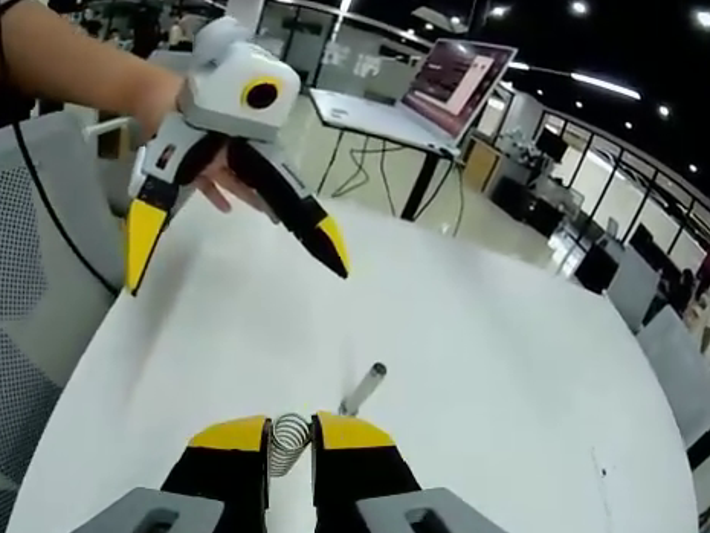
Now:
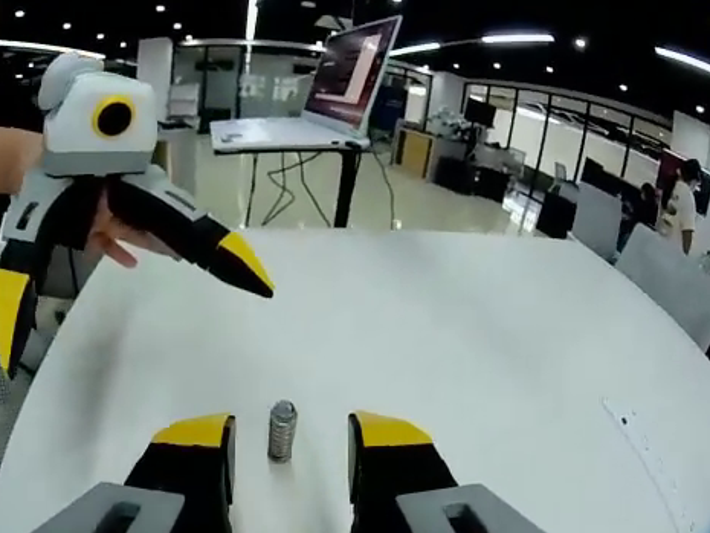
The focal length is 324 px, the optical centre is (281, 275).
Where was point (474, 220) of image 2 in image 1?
[519, 248]
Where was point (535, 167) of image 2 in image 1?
[589, 214]
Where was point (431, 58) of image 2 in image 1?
[517, 77]
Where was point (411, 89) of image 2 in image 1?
[490, 101]
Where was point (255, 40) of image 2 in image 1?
[349, 13]
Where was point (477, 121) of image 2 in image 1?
[546, 152]
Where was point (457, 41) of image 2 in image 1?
[547, 69]
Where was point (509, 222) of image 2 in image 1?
[550, 259]
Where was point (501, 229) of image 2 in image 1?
[542, 265]
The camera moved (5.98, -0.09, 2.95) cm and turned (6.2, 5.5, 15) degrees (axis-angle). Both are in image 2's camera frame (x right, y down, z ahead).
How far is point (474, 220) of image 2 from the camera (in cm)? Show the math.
Same point in image 1: (519, 248)
Lens distortion: too large to triangulate
Depth ≈ 334.1 cm
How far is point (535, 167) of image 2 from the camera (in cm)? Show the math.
Same point in image 1: (589, 214)
Lens distortion: too large to triangulate
Depth ≈ 405.6 cm
